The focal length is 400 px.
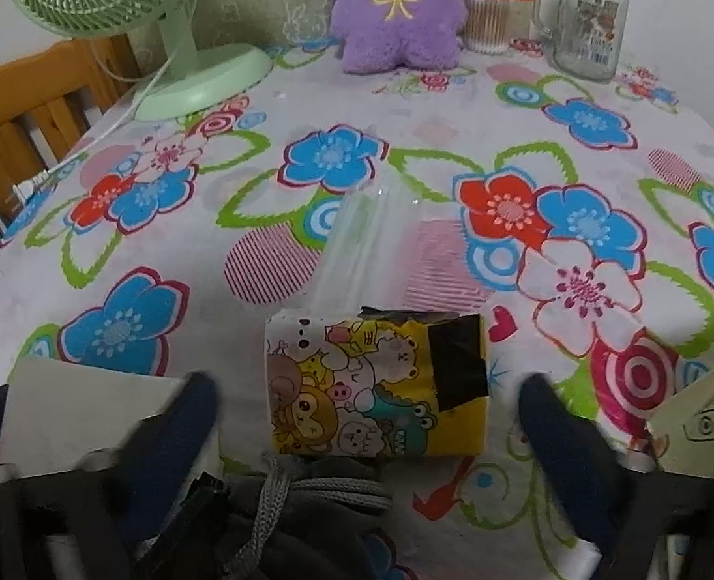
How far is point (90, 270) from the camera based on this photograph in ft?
0.736

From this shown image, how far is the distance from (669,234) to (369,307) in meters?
0.193

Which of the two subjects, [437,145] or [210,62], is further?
[210,62]

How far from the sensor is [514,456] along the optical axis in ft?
0.448

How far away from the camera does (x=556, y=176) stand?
0.233 m

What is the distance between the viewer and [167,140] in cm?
31.8

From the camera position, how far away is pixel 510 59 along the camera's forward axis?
1.205 feet

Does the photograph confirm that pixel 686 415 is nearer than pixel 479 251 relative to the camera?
Yes

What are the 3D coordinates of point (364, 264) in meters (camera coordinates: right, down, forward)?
(0.004, -0.013, 0.202)

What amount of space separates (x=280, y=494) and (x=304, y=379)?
0.039 m

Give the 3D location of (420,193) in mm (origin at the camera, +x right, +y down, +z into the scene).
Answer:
(37, -57, 232)

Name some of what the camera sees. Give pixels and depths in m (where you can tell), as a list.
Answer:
- clear plastic bag (363,238)
- glass jar mug (585,15)
- cotton-swab cup (488,15): 0.343 m
- purple plush (393,10): 0.308 m
- yellow cartoon-print tissue pack (377,388): 0.127 m
- grey corded pouch (304,504): 0.110 m

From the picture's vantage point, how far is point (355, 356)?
0.419 ft

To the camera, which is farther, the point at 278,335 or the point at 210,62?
the point at 210,62

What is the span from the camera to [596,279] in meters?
0.181

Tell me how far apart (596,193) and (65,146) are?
756 mm

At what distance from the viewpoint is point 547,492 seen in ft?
0.411

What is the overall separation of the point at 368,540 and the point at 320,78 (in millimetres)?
385
